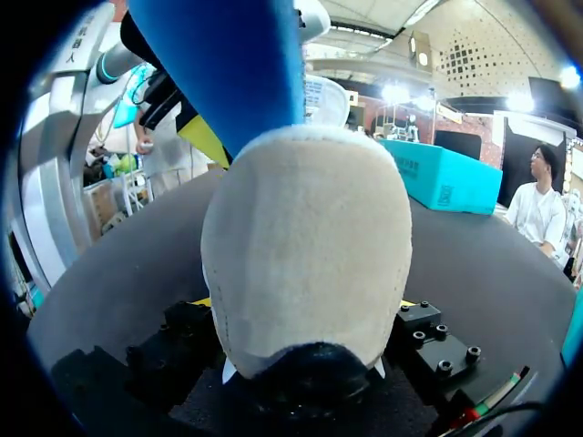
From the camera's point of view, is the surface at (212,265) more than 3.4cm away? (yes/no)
yes
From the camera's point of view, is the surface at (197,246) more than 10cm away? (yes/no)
yes
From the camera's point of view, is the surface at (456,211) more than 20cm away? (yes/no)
yes
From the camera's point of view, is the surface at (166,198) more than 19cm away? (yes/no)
yes
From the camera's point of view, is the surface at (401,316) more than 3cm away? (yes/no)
yes
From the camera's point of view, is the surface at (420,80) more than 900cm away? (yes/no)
no
